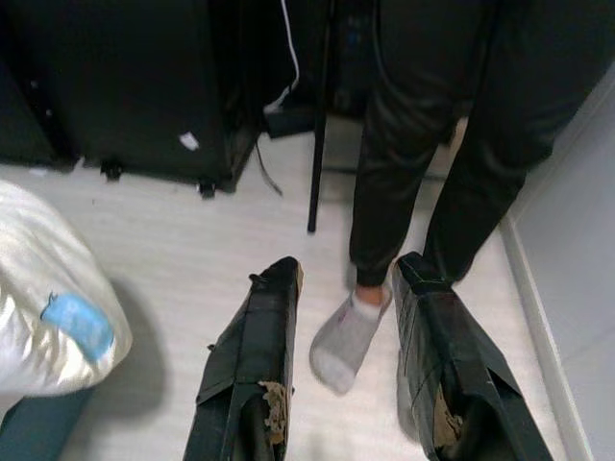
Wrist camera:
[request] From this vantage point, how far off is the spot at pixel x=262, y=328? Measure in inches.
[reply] It's about 2.8 inches away.
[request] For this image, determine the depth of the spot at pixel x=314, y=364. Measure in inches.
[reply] Somewhere near 30.4 inches.
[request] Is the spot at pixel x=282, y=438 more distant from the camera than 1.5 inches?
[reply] yep
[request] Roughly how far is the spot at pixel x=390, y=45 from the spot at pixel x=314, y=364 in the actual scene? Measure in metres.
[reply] Around 0.583 metres.
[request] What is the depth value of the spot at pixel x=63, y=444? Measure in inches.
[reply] It's 26.0 inches away.
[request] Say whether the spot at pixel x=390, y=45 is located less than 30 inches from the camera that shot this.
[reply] yep
